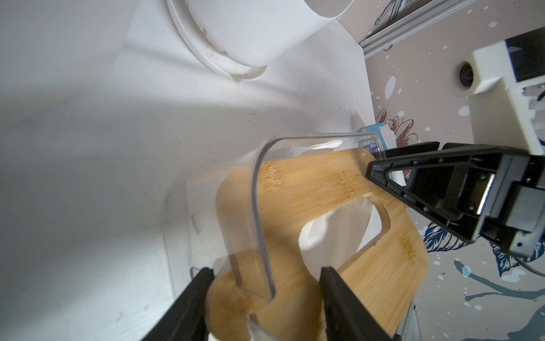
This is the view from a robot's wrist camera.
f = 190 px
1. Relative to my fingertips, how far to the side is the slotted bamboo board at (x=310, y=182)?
Right by 25 mm
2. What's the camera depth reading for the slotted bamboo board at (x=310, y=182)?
119 mm
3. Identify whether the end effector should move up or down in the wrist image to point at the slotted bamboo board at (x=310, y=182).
Up
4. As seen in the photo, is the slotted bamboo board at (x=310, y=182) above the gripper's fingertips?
Yes
